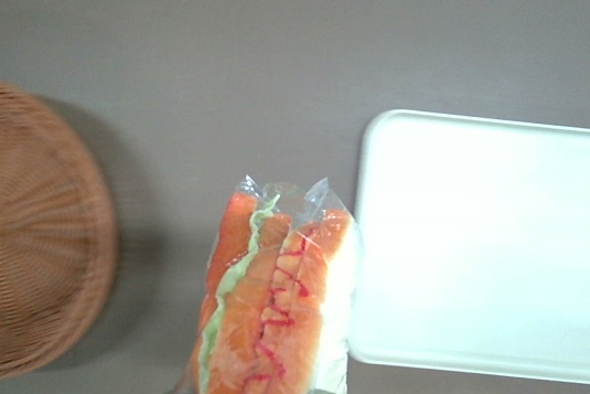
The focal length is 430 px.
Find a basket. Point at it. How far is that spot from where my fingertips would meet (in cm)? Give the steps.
Where the fingertips would meet: at (263, 370), depth ≈ 16.3 cm
Basket: at (6, 227), depth ≈ 43.7 cm
Forward = object depth - fingertip depth = 43.7 - 16.3 = 27.4 cm
Right of the fingertips ≈ -28.5 cm
Down from the fingertips ≈ -5.8 cm
Total distance = sqrt(forward^2 + right^2 + down^2) = sqrt(27.4^2 + (-28.5)^2 + (-5.8)^2) = 40.0 cm
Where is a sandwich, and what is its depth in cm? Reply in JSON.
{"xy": [270, 327], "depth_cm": 12.2}
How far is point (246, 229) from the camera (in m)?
0.17
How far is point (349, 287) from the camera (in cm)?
16.0
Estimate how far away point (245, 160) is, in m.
0.44
